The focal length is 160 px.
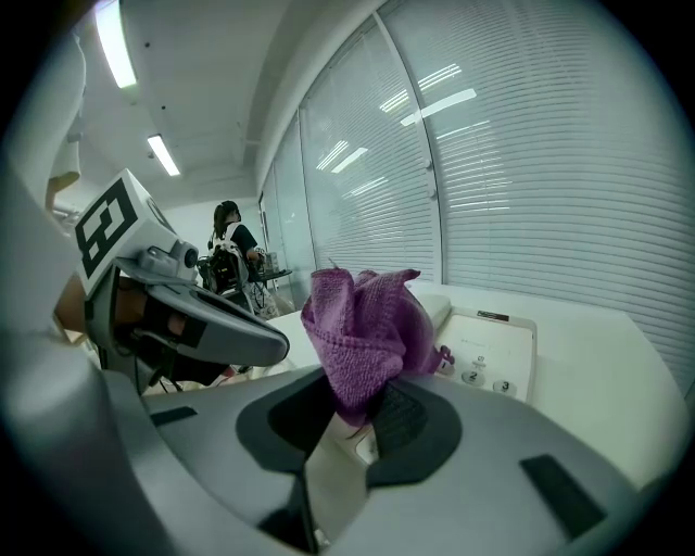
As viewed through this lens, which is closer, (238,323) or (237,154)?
(238,323)

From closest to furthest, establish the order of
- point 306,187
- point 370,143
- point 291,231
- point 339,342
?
point 339,342 < point 370,143 < point 306,187 < point 291,231

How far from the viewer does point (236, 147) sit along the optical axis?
2.44 m

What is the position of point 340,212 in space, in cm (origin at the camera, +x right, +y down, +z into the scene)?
(-4.3, -42.1, 97.6)

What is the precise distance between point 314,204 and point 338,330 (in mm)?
1326

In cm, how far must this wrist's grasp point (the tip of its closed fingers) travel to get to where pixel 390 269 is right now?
70.4

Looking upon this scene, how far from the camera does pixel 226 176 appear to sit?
3.06 meters

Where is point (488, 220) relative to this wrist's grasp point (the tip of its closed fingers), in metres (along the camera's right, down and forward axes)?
(0.433, -0.231, 0.283)

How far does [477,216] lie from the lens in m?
0.41

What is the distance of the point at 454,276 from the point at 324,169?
1043 millimetres

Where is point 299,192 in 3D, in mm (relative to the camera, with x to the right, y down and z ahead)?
(-450, -814, 1391)

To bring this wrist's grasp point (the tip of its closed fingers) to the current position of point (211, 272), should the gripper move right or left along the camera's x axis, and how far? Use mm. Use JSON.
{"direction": "left", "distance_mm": 1029}

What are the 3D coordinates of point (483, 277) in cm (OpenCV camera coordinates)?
(44.1, -0.8, 44.0)

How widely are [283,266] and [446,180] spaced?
2.26m

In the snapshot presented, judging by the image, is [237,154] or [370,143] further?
[237,154]

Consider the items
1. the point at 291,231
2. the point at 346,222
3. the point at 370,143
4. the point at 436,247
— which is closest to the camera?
the point at 436,247

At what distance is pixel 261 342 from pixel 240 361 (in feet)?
0.07

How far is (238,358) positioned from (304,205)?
4.829 ft

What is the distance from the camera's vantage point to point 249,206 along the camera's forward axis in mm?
3531

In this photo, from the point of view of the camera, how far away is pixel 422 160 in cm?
49.0

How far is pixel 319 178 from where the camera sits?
107.1 centimetres

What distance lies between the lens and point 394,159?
1.907ft

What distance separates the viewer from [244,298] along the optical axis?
1124 millimetres

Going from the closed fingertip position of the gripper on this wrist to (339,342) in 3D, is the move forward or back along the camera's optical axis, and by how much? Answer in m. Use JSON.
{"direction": "back", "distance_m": 0.024}

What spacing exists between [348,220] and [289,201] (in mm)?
1105

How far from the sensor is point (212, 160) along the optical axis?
254.2 cm

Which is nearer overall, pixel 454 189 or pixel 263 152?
pixel 454 189
